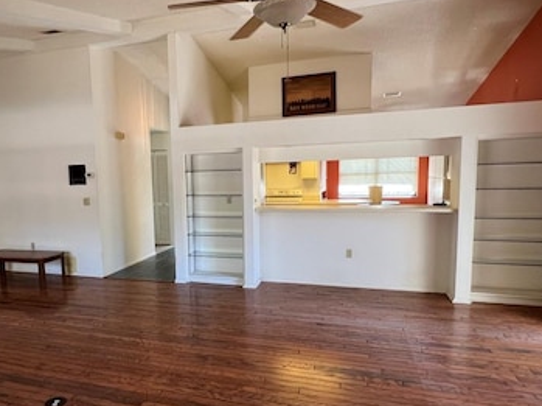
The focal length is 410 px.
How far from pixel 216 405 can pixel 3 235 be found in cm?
524

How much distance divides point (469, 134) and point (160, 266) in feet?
14.9

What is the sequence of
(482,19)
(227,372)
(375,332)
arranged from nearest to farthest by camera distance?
(227,372) < (375,332) < (482,19)

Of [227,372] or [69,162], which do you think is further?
[69,162]

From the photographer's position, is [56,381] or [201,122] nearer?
[56,381]

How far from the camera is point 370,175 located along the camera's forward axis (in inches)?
354

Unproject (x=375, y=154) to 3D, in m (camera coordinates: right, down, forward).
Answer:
(1.16, -0.55, 5.11)

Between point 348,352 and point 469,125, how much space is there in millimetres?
2730

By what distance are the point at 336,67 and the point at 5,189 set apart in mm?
5399

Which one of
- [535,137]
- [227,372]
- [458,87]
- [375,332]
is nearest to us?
[227,372]

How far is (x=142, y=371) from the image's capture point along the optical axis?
2994 mm

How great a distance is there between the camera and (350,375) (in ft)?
10.1

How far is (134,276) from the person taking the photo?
5801 mm

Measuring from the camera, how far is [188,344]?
138 inches

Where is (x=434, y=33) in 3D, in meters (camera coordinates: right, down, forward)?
(2.15, -2.31, 6.17)

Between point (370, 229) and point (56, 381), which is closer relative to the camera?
point (56, 381)

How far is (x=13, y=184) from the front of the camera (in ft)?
19.2

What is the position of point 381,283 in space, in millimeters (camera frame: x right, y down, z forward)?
(1299, 1010, 5338)

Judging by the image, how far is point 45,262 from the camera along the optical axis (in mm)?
5193

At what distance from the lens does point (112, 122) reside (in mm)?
5942

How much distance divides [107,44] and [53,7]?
4.27ft

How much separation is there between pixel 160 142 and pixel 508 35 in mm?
5784

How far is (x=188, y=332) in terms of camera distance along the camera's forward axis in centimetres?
378
